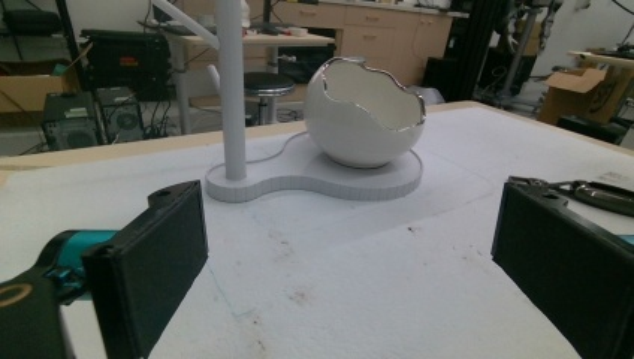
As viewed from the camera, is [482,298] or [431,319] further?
[482,298]

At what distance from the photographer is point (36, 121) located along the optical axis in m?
1.985

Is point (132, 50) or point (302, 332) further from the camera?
point (132, 50)

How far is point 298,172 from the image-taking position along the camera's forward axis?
13.53 inches

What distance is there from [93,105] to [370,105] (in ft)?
4.677

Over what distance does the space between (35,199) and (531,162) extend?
60.4cm

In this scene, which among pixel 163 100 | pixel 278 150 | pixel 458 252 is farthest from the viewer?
pixel 163 100

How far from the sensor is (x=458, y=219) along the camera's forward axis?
322 mm

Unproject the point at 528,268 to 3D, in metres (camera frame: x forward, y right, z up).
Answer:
(0.078, 0.051, -0.022)

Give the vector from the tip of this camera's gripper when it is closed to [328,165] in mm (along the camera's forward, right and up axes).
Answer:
(251, 3, 24)

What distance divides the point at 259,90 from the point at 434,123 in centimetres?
98.3

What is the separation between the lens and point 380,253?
26.5cm

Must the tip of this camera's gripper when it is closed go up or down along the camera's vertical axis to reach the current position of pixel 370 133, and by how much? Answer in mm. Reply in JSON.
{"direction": "up", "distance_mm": 51}

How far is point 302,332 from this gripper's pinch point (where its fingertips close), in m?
0.117

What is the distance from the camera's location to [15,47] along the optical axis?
85.15 inches

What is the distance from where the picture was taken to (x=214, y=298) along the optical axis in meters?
0.209

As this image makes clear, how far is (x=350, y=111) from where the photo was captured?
0.307 metres

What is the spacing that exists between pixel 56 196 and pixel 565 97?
262.2 cm

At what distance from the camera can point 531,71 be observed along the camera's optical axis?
121.98 inches

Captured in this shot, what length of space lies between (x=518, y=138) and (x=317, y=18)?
2169 millimetres

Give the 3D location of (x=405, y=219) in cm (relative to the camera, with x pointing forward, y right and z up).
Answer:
(31.3, 8.5, -3.8)

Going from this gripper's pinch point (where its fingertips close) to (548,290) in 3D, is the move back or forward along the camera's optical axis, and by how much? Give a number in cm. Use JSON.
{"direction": "back", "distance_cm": 4.1}

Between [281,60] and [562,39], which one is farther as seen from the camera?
[562,39]

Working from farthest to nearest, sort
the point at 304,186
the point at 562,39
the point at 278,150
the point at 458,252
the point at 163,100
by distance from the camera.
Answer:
the point at 562,39 > the point at 163,100 > the point at 278,150 > the point at 304,186 > the point at 458,252

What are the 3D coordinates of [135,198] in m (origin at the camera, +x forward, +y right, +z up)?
(0.300, -0.169, -0.017)

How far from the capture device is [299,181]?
0.339m

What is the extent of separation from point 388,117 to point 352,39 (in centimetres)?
242.3
